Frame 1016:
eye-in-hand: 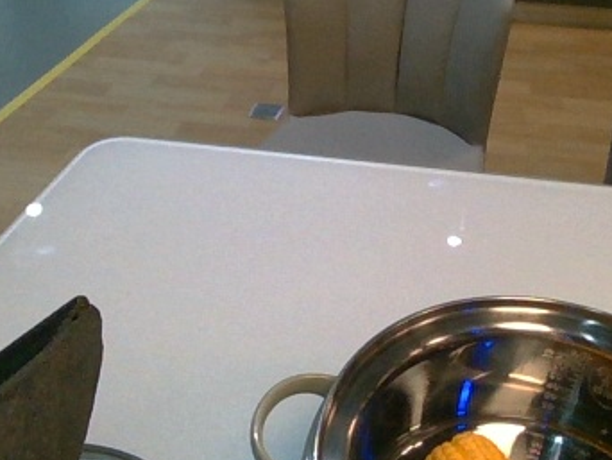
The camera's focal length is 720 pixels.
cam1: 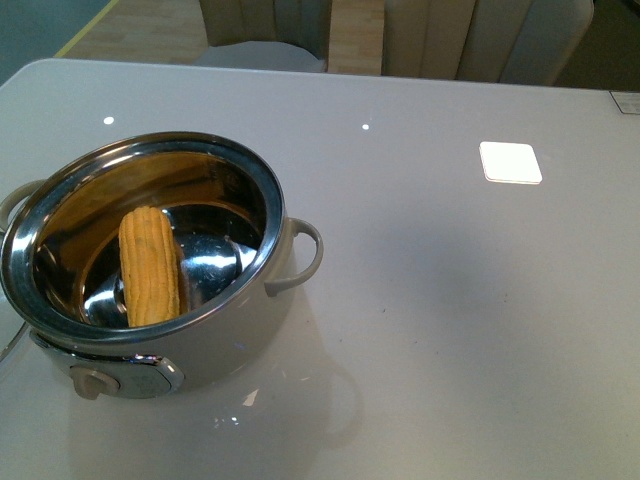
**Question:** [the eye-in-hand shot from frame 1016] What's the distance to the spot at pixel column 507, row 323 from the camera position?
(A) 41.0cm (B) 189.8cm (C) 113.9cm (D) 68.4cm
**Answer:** A

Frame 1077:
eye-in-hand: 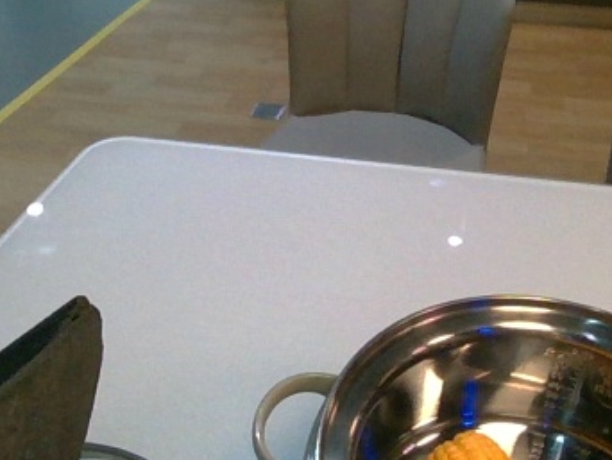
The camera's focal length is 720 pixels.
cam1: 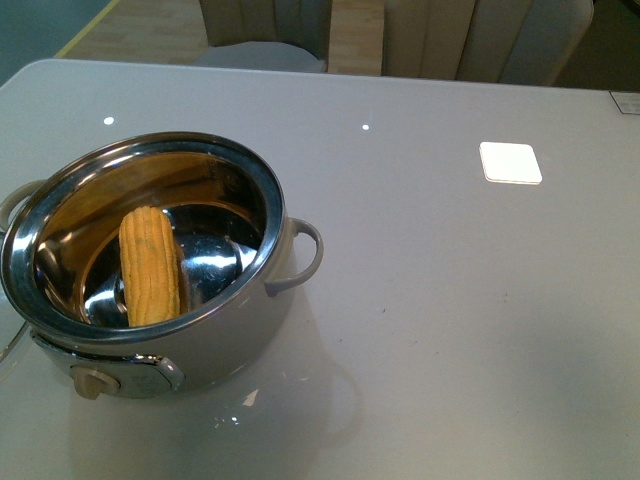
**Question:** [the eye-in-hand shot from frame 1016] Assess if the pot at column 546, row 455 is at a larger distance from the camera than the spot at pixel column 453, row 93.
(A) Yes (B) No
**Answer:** B

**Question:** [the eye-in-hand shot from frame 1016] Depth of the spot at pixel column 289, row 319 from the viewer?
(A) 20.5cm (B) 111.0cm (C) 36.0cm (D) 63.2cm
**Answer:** D

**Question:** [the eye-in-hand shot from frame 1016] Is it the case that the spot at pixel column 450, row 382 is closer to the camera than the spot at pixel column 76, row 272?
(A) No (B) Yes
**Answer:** B

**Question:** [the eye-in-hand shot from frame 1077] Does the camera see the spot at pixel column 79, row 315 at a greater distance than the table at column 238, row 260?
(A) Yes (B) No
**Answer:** B

